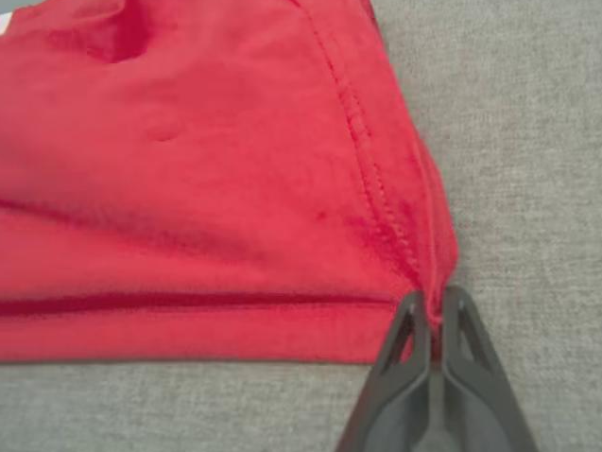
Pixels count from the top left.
Is the spot at pixel [346, 284] more in the foreground than the spot at pixel [483, 94]?
A: Yes
B: No
A

The spot at pixel [205, 154] from the spot at pixel [483, 94], distance?
A: 0.14 meters
B: 0.05 meters
C: 0.09 meters
D: 0.03 meters
C

Of the spot at pixel [277, 221] and the spot at pixel [353, 6], which is a longer way from the camera?
A: the spot at pixel [353, 6]
B: the spot at pixel [277, 221]
A

distance from camera to the spot at pixel [463, 222]?
A: 0.05 meters
B: 0.11 meters
C: 0.07 meters
B

what is distance of the spot at pixel [574, 156] to the camera
A: 0.20 meters
B: 0.11 meters
C: 0.35 meters
B

Please determine how far apart the spot at pixel [463, 222] and the spot at pixel [574, 156] are.
A: 0.10 meters
B: 0.03 meters
C: 0.06 meters
D: 0.18 meters
B

How far off is the spot at pixel [277, 221] from the spot at pixel [346, 284]?
A: 0.12 meters
B: 0.03 meters
C: 0.06 meters
B

